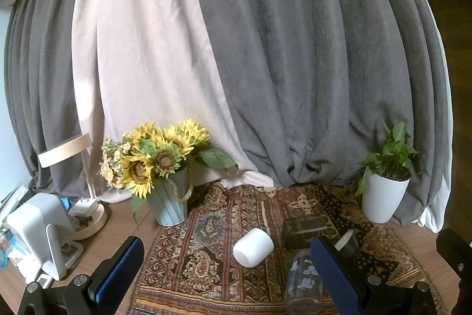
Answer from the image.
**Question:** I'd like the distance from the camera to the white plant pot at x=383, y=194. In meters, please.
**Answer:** 0.406

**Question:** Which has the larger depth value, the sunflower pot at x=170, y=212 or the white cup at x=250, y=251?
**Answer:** sunflower pot

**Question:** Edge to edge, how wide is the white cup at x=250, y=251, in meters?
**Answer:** 0.083

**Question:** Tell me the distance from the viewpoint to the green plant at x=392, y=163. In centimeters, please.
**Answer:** 40.9

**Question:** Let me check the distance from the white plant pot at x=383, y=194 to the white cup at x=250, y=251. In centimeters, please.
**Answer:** 37.4

